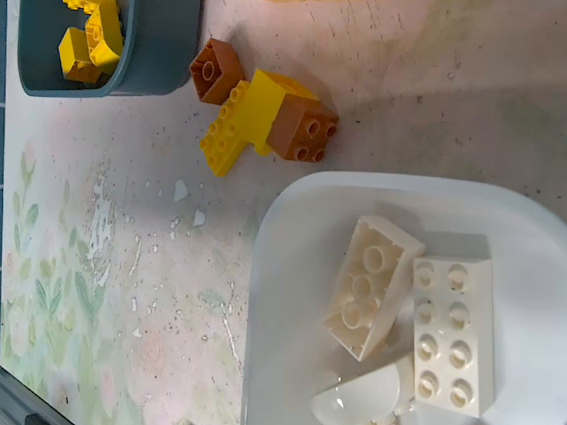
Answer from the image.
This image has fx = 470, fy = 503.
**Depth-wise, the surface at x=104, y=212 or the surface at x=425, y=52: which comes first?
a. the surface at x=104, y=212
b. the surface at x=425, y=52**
b

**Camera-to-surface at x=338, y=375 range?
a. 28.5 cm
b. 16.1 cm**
a

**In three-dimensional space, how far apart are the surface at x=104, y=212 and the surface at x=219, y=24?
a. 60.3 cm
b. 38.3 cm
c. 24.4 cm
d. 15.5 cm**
c

